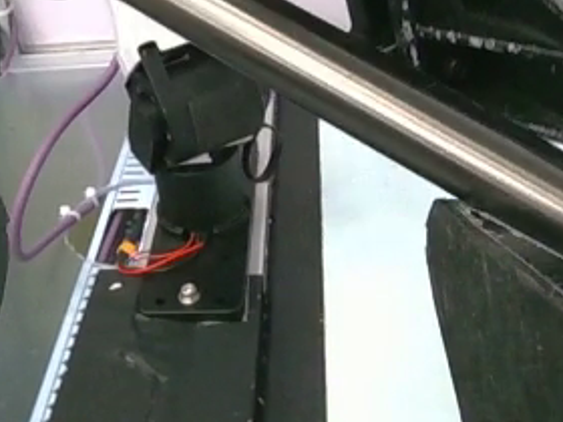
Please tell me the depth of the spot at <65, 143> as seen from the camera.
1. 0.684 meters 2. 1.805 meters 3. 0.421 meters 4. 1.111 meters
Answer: 1.
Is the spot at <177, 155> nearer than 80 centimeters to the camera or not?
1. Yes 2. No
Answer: 1.
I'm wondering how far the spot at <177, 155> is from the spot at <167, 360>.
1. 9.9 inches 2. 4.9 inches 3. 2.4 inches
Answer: 2.
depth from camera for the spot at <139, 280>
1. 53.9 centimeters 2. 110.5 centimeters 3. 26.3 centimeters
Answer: 1.
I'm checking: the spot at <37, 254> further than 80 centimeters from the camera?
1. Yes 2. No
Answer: 2.
